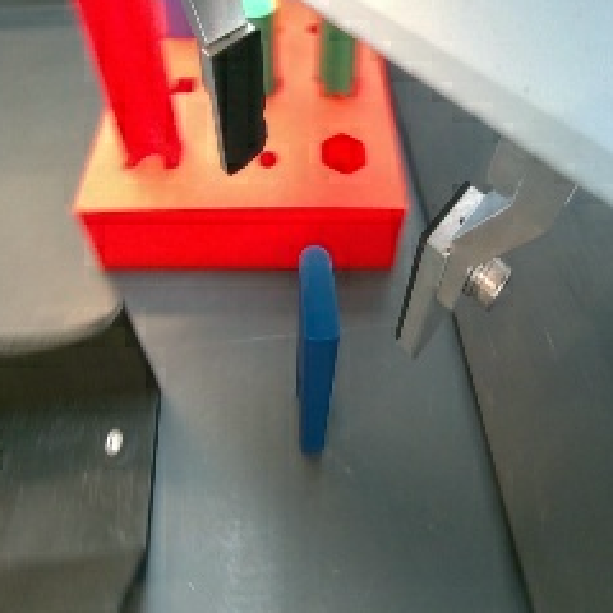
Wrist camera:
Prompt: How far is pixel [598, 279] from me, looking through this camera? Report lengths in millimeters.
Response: 224 millimeters.

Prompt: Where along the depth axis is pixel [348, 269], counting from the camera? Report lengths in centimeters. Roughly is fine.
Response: I'd estimate 31 centimeters.

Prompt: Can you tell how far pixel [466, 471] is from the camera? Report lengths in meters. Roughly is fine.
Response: Looks like 0.25 meters.

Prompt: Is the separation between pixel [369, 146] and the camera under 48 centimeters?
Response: yep

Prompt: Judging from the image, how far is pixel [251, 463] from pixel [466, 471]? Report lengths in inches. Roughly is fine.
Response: approx 5 inches

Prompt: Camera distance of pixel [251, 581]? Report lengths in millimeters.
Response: Close to 217 millimeters.

